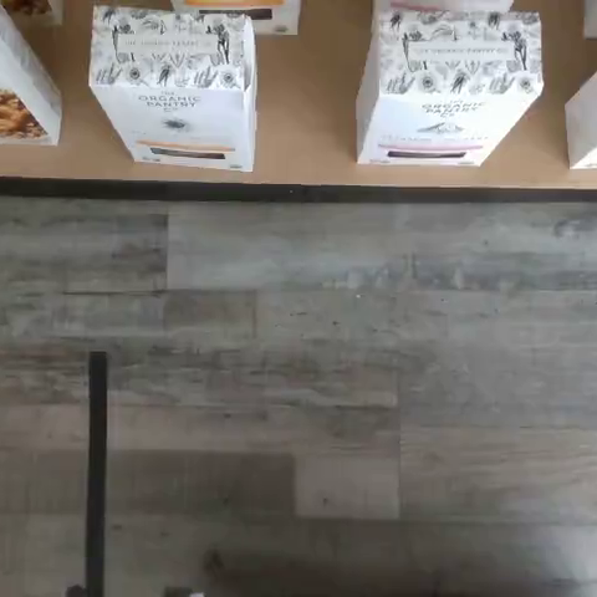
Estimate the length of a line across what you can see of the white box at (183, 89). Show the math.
Real span ≈ 12.6 cm
Endpoints: (90, 83), (255, 94)
Span in pixels = √((255 − 90)² + (94 − 83)²) = 165 px
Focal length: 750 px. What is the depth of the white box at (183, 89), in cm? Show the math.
Distance = focal length × real span / span in pixels = 750 × 12.6 / 165 = 57.3 cm
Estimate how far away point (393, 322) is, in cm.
79.0
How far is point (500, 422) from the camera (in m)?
0.773
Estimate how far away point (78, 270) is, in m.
0.813
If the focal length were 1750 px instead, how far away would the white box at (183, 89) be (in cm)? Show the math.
Distance = focal length × real span / span in pixels = 1750 × 12.6 / 165 = 133.6 cm
